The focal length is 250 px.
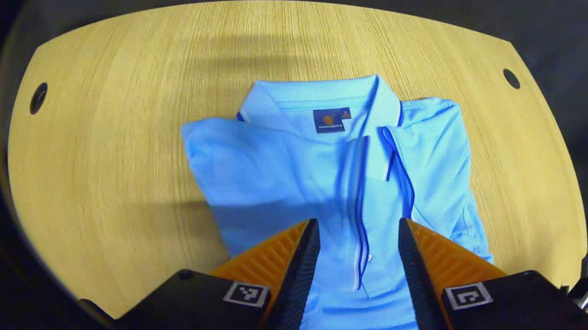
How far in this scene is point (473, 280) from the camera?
7.1 centimetres

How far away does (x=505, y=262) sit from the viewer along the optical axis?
21.0 centimetres

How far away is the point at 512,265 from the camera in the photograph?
209 mm

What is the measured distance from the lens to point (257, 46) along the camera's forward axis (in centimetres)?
25.6

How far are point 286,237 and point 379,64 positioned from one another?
0.258 metres

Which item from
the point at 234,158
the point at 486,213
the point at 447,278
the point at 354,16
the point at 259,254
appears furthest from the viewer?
the point at 354,16

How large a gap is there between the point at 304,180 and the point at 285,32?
20.8 centimetres

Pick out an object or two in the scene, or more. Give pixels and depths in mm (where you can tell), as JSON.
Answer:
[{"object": "wooden table", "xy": [117, 100]}, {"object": "light blue polo shirt", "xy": [331, 169], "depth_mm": 222}]

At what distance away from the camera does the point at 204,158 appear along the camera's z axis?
0.202 meters

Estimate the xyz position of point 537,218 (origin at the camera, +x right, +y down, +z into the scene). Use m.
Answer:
(0.357, 0.121, 0.230)

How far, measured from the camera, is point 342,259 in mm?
205

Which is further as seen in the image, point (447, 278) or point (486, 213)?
point (486, 213)

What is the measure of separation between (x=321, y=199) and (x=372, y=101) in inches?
5.05

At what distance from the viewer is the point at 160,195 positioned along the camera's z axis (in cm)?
20.5

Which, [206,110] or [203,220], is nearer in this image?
[203,220]

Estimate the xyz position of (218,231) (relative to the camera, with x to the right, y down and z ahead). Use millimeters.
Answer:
(-70, 67, 204)

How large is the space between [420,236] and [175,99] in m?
0.254

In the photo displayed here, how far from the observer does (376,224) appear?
0.709 feet
